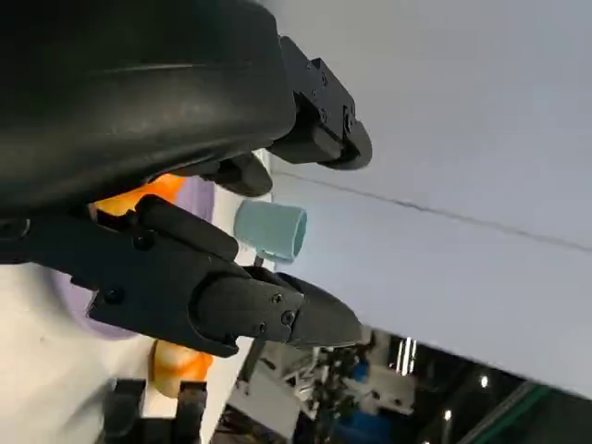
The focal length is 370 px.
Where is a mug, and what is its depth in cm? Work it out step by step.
Pixel: (268, 231)
Endpoints: (234, 225), (304, 237)
Size in pixels = √((304 − 234)² + (237 − 225)²) = 71 px
Actual size ≈ 10.5 cm
Distance = focal length × actual size / size in pixels = 370 × 10.5 / 71 = 54.7 cm
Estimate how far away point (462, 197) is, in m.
0.52
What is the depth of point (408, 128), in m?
0.48
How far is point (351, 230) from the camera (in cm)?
64.4
